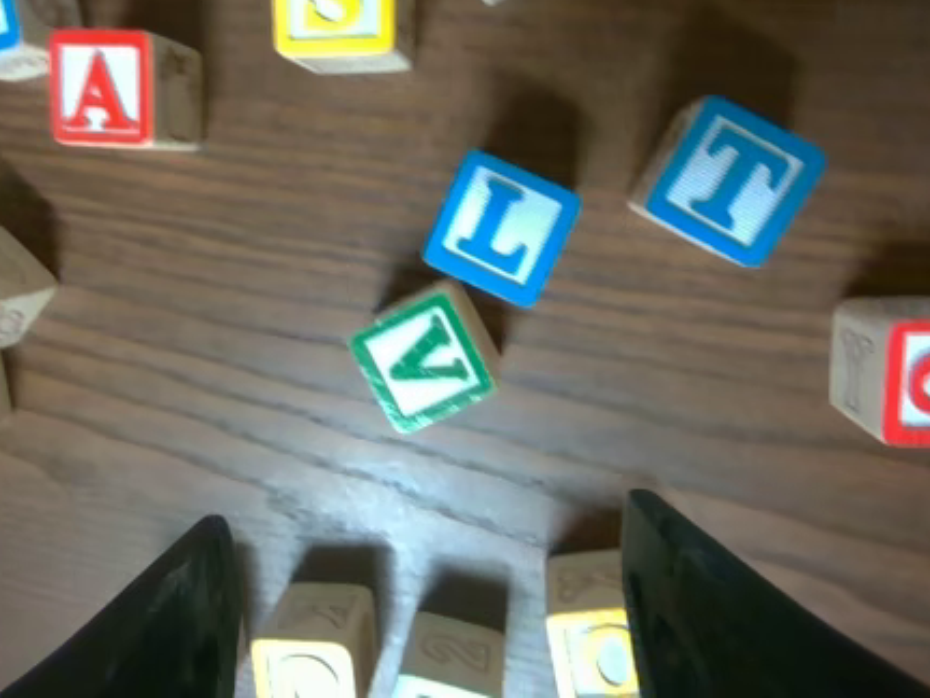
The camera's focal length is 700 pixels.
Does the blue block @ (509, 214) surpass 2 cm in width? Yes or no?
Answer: Yes.
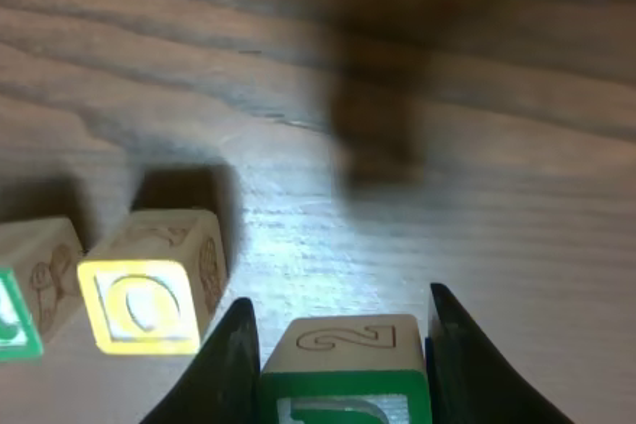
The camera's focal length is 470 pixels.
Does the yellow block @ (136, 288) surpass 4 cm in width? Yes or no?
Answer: No.
